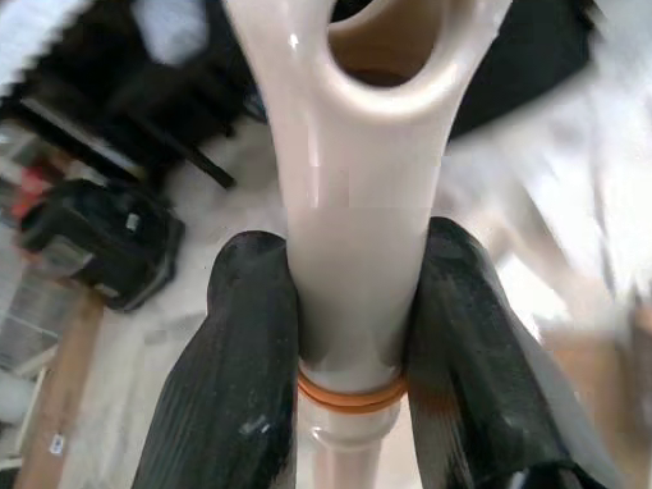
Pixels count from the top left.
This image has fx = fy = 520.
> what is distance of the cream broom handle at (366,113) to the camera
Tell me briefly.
The depth is 2.3 inches.
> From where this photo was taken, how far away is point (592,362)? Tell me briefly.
Depth: 28.3 inches.
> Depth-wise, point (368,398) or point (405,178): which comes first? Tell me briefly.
Looks like point (405,178).
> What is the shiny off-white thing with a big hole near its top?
A plastic handle
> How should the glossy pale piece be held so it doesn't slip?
Grip it firmly on both sides of its smooth shaft, below the hole.
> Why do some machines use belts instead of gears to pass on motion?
Belts run quietly, absorb shocks and can link shafts that are far apart.
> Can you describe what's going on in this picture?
Two dark gripper fingers are holding a glossy, cream-coloured handle upright, close to the camera. Behind it is a blurry, cluttered room with a pale floor, a black bag-like object on the left and some brown wooden-looking pieces.
